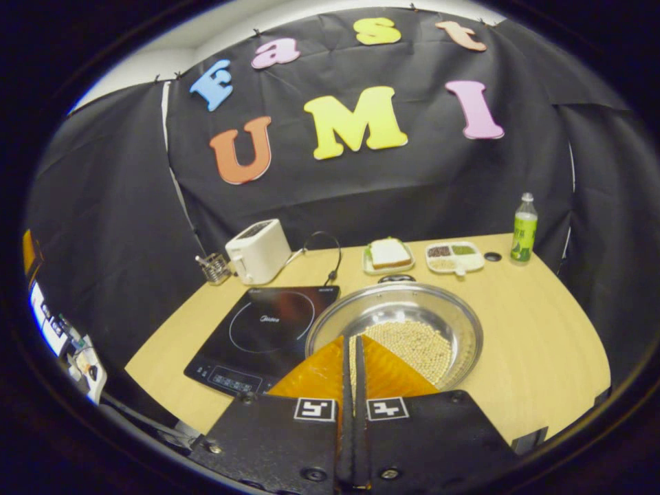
Query: For this image, determine the depth of the shallow steel pot seen at <430, 320>. Roughly is fine.
Result: Somewhere near 14 in.
Query: distance camera the green bottle seen at <524, 228>
Roughly is fine.
Result: It's 15 in away.
Query: Where along the depth axis is the divided dish seen at <454, 256>, counting from the camera? Roughly is fine.
Result: The depth is 22 in.
Query: Compute the depth of the sandwich seen at <388, 254> in camera coordinates. Roughly is fine.
Result: I'd say 24 in.
Query: Quick one: depth of the white toaster seen at <258, 251>? Roughly is fine.
Result: Maybe 24 in.
